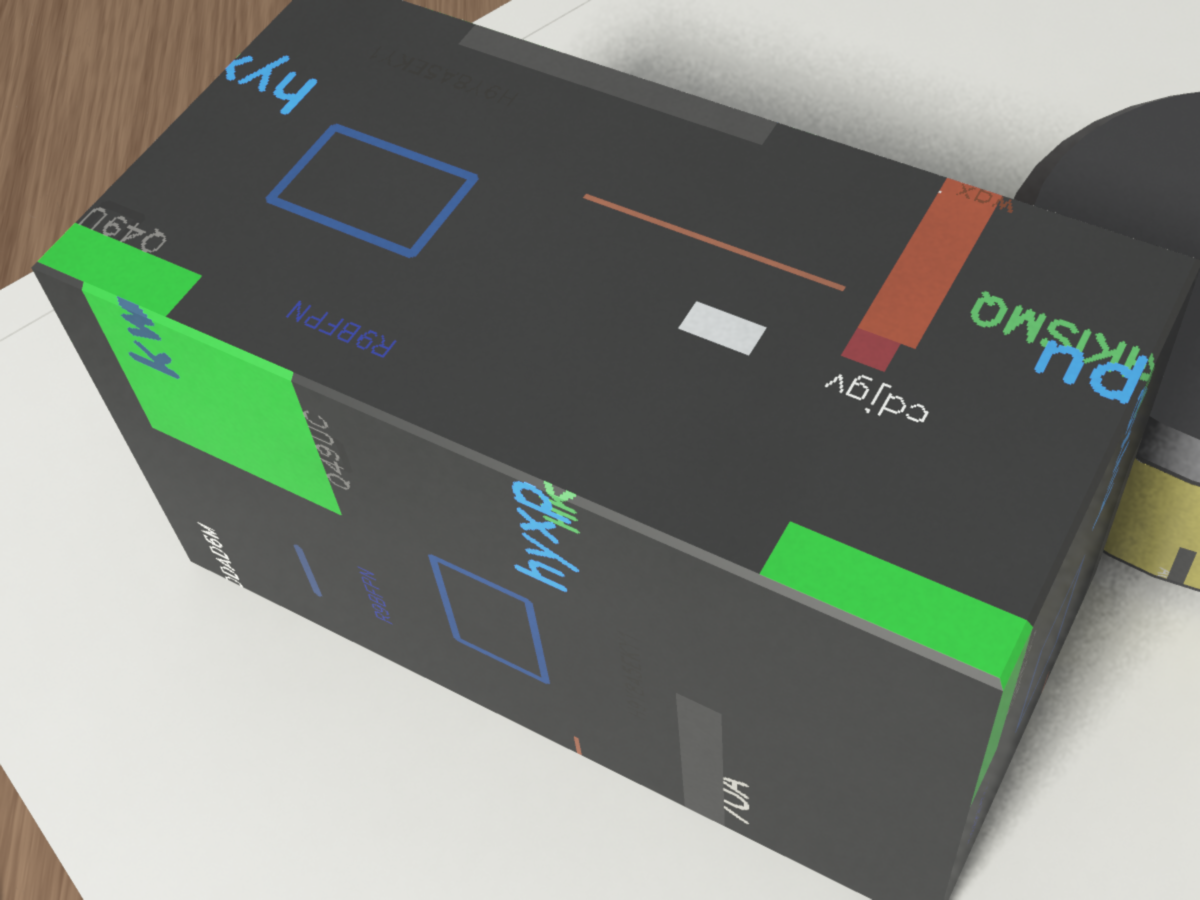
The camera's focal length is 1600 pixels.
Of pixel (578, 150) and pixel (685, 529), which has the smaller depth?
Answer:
pixel (685, 529)
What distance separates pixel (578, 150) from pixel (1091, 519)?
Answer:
81 mm
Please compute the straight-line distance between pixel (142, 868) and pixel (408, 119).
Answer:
117 mm
